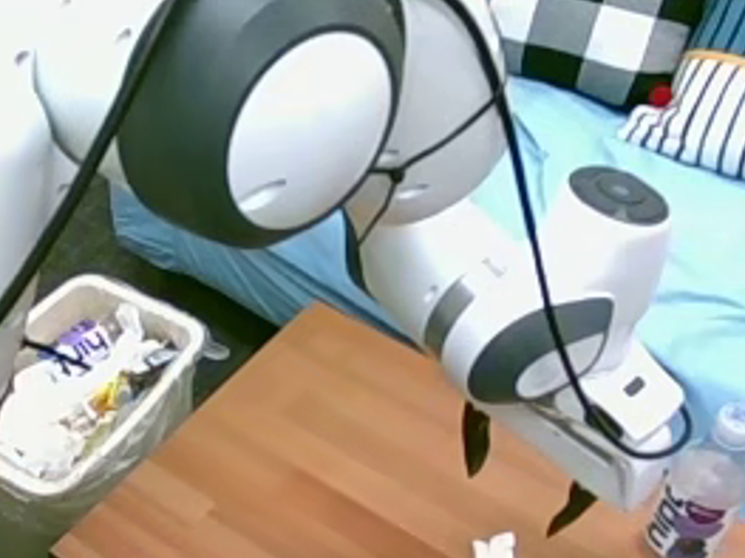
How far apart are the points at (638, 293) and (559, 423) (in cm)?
15.4
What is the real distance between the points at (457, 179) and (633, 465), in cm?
36.6
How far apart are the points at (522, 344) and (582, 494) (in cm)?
24.6
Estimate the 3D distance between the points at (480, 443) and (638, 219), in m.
0.31
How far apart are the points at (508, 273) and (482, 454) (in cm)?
30.1
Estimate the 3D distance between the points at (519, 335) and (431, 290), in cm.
6.6
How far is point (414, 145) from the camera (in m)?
0.50
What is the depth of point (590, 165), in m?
0.72
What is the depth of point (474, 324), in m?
0.69
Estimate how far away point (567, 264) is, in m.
0.69
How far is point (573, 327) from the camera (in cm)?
69.1
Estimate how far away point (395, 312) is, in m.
0.75
